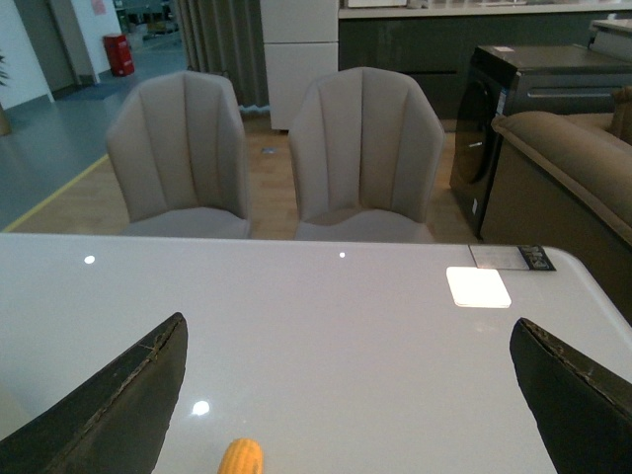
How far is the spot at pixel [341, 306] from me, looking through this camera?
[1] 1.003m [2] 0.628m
2
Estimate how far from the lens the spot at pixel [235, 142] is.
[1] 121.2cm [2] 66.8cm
1
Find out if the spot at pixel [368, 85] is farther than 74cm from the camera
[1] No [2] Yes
2
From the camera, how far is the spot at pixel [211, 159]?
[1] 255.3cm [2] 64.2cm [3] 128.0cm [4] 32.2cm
3
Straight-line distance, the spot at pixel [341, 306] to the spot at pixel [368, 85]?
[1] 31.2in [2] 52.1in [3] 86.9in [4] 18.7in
1
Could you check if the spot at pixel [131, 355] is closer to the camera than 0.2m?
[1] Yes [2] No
1
